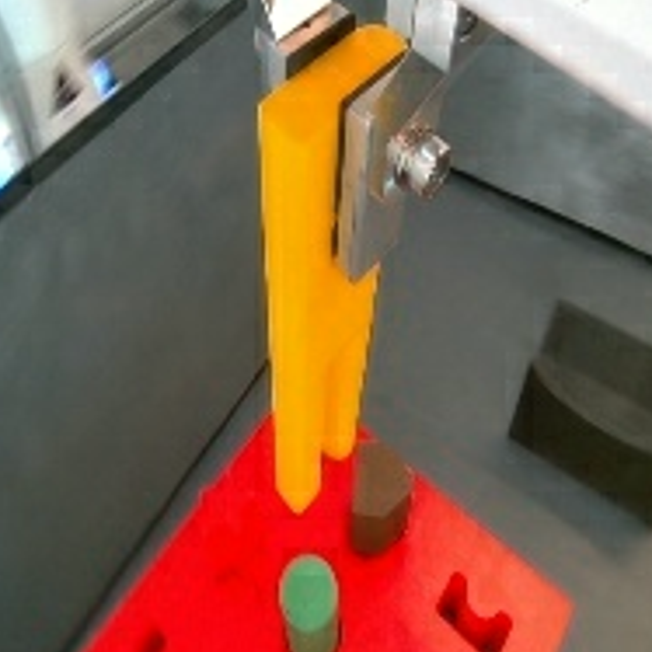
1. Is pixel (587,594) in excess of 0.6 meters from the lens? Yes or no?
no
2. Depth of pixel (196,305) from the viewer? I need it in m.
0.472 meters
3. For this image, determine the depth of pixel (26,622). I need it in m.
0.371 meters
